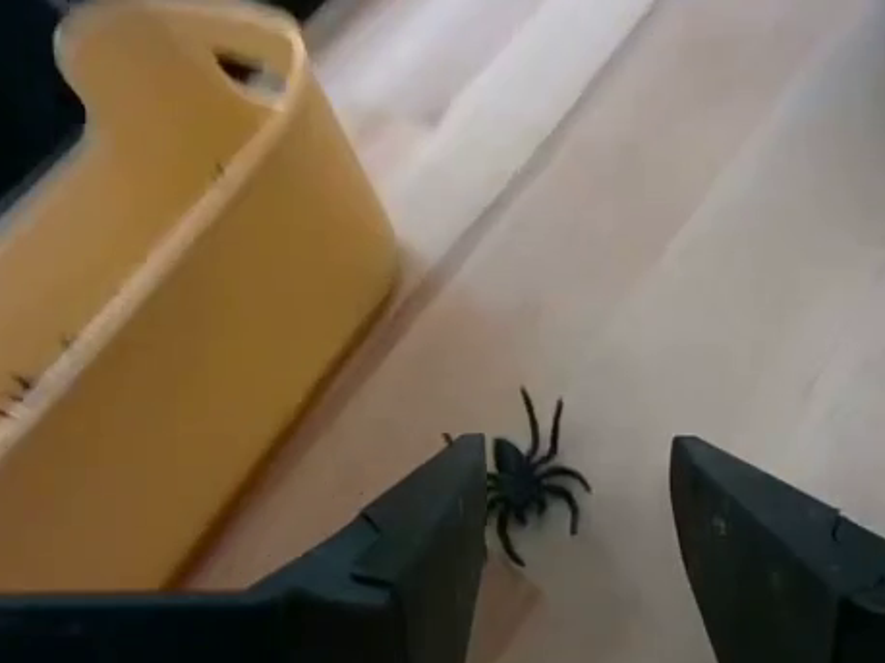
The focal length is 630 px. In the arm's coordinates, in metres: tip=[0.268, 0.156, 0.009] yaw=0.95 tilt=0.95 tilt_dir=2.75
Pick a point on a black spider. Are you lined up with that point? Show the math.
Black spider: at (530, 482)
Going straight down, the gripper lands at: (600, 492)
Gap right in the picture ≈ -0.013 m
Gap up in the picture ≈ 0.003 m
Picture right, in the arm's axes = (cos(yaw), sin(yaw)) = (cos(0.95), sin(0.95)) = (0.582, 0.813)
Picture up, in the arm's axes = (-sin(yaw), cos(yaw)) = (-0.813, 0.582)
Move = gap right × picture right + gap up × picture up = -0.013 × (0.582, 0.813) + 0.003 × (-0.813, 0.582) = (-0.010, -0.009) m
New position = tip + move = (0.268, 0.156) + (-0.010, -0.009) = (0.258, 0.147) m
Distance to move = √((-0.010)² + (-0.009)²) = 0.013 m
Lined up (within 0.02 m)? 0.013 < 0.02, so yes
